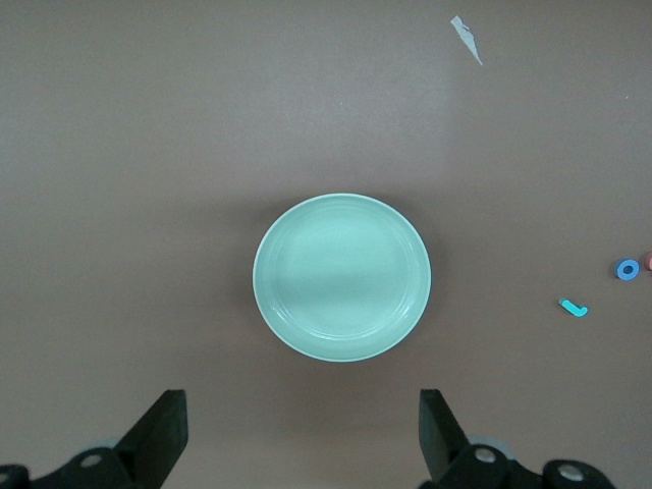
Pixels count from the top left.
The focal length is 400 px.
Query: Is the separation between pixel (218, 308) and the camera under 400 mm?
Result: no
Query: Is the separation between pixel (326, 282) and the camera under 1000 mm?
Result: yes
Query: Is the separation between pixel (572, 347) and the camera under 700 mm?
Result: yes
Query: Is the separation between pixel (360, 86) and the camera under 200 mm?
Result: no
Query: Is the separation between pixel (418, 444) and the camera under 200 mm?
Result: no
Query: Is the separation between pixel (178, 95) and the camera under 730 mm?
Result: yes
